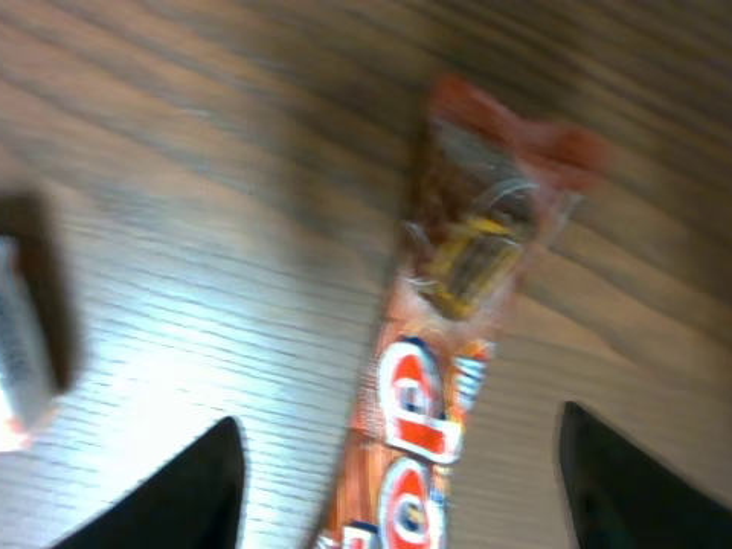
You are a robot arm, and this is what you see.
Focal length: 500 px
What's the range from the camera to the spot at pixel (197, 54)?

The spot at pixel (197, 54) sits about 141 mm away.

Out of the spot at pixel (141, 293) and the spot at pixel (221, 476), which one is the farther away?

The spot at pixel (141, 293), by depth.

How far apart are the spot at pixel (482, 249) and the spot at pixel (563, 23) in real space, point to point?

About 78 mm apart.

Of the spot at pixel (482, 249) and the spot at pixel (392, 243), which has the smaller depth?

The spot at pixel (482, 249) sits closer.

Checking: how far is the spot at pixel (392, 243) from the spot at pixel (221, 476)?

Somewhere around 93 mm.

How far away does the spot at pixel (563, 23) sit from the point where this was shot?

About 151 mm.

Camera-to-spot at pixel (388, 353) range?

I'd say 155 mm.

